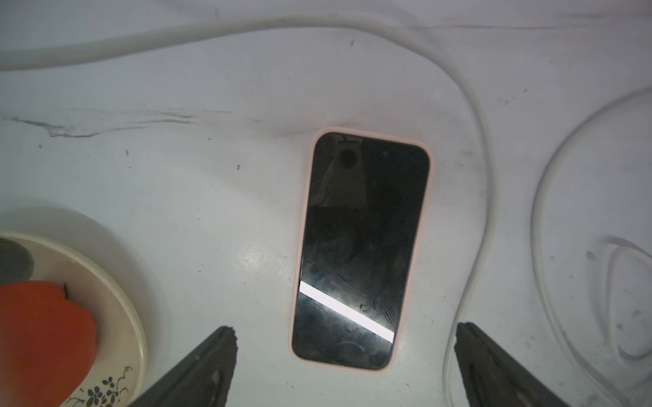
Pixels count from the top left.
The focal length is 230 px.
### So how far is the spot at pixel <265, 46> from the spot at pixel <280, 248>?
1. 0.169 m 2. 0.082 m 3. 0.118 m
3

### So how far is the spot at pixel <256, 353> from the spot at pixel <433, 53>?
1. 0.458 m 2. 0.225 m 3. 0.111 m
2

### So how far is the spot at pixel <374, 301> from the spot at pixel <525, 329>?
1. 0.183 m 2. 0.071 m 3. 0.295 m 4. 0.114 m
4

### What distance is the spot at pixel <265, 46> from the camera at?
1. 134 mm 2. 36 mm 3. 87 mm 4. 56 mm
1

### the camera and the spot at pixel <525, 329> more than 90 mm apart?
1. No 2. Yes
2

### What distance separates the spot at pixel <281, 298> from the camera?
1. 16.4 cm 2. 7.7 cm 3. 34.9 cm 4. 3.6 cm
1

